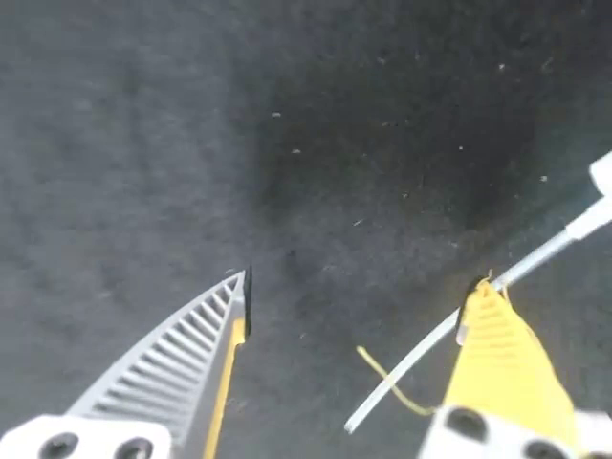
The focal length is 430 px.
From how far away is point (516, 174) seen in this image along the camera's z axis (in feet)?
0.44

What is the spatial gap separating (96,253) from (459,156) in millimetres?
123

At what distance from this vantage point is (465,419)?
7.7cm

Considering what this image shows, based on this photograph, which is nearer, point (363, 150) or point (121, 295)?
point (363, 150)

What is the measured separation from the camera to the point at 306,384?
0.17 m

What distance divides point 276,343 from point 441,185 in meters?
0.08

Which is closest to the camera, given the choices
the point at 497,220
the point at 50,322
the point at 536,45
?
the point at 536,45

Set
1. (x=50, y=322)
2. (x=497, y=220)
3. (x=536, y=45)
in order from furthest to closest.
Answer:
(x=50, y=322) → (x=497, y=220) → (x=536, y=45)

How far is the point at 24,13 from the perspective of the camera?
0.379ft

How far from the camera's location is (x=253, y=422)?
0.18 m

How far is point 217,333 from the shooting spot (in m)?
0.10

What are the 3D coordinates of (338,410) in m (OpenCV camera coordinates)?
(0.018, 0.077, 0.179)

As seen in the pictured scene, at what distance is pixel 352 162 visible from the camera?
0.433ft

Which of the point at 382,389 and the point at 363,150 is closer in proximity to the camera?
the point at 363,150

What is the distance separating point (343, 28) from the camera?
116 millimetres

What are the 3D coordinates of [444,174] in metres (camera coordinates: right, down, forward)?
(0.046, -0.015, 0.133)

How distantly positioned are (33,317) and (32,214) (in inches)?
1.76

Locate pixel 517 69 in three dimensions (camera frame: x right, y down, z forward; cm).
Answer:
(6.1, -4.2, 11.9)

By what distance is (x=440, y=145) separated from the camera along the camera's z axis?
12.9 cm

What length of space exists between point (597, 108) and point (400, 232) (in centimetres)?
6.5

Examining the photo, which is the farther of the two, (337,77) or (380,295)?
(380,295)

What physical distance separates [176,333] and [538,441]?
0.246 ft

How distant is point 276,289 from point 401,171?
5.9cm
